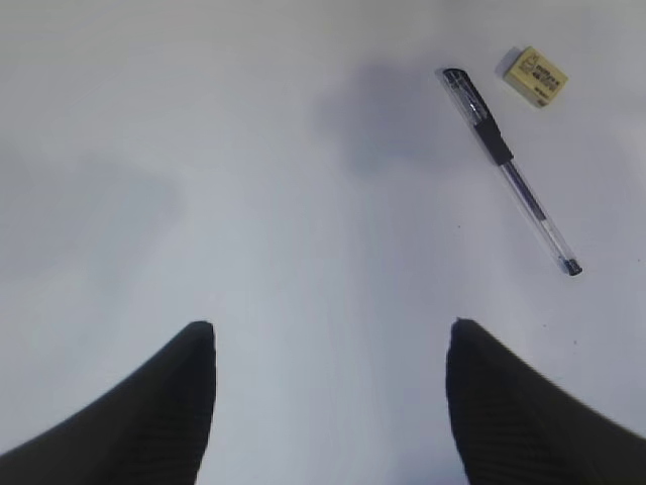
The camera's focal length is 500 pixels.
What move in the plane normal to the approach direction makes the tool tip face the small yellow eraser at pixel (532,75) head-on? A rough figure will do.
It needs 0.12 m to the right and 0.05 m up.
What move in the plane normal to the approach direction makes the tool tip face the pen at pixel (462,90) head-on? A rough figure will do.
It needs 0.08 m to the right and 0.04 m up.
Along the approach axis, how far is the small yellow eraser at pixel (532,75) ahead of the jaws? A rough figure will do.
I'd say 0.22 m.
Along the tool's pointing axis, how far past the tip is the pen at pixel (462,90)? A rough figure will do.
0.22 m or so.
